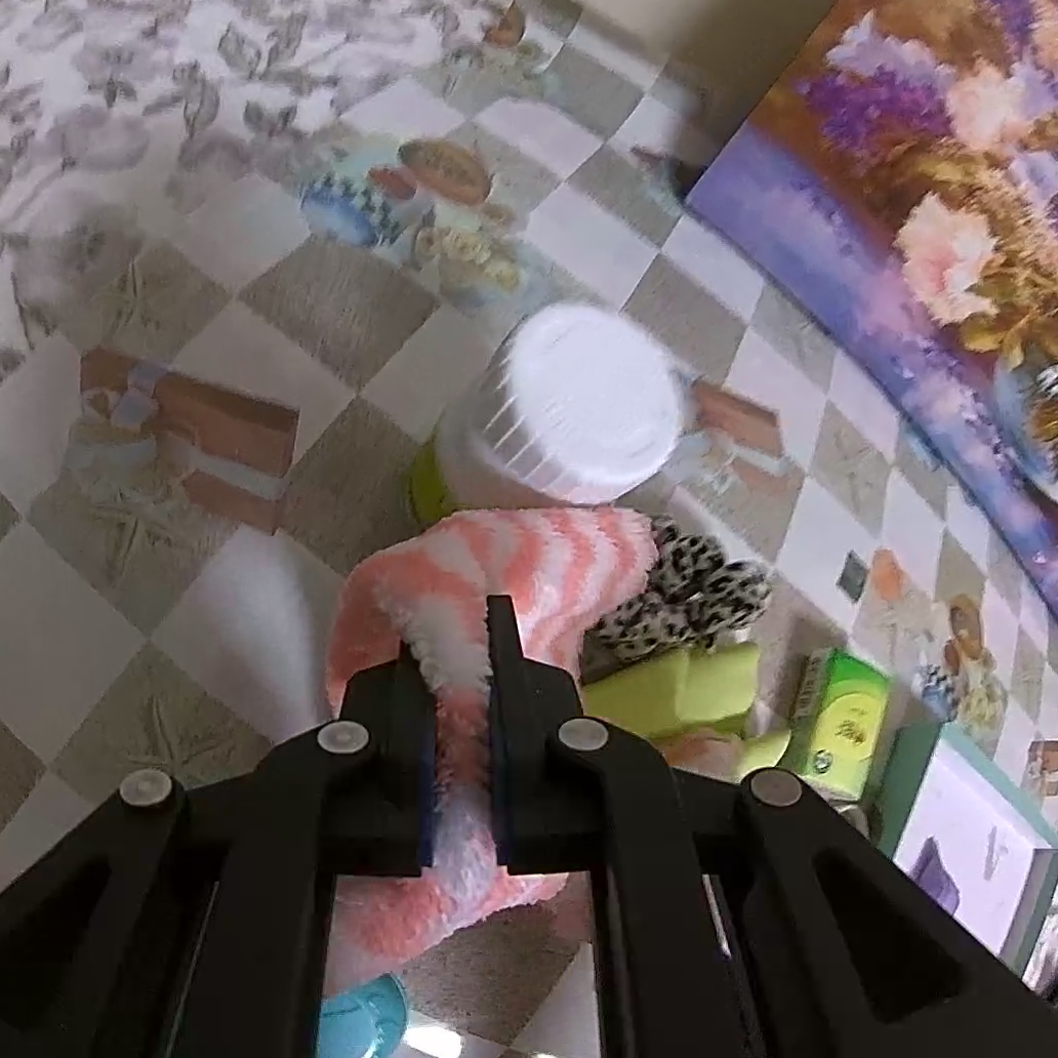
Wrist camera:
**Question:** When a scanner sweeps this picture from top to bottom, does it reach the white ribbed lid later than the fluffy pink-and-white striped sock at column 504, row 570?
**Answer:** No

**Question:** Using clock directions with 12 straight ahead, is the green box at column 848, row 708 nearer 9 o'clock or 3 o'clock for someone behind the camera facing the same way?
**Answer:** 3 o'clock

**Question:** If the robot turns its camera a little to the right, does the black-and-white spotted sock at column 689, row 591 move toward the middle of the view?
**Answer:** Yes

**Question:** If the image were flipped so that left becomes right, which side of the fluffy pink-and-white striped sock at column 504, row 570 would the black-and-white spotted sock at column 689, row 591 be on, left or right?
**Answer:** Left

